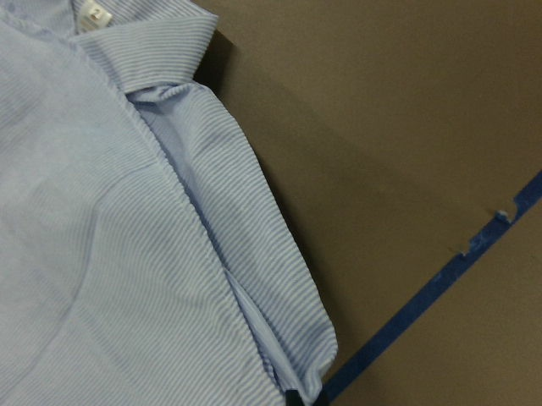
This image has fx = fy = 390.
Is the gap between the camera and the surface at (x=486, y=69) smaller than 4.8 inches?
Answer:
No.
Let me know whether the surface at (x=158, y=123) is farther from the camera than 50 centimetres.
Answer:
No.
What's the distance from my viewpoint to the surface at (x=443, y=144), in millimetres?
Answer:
Roughly 217 millimetres from the viewpoint.
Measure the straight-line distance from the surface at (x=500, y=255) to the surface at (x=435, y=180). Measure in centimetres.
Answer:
About 5.2 centimetres, straight-line.
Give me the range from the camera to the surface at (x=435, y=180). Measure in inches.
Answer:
Its depth is about 8.6 inches.
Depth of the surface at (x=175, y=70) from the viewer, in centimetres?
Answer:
20.6 centimetres.
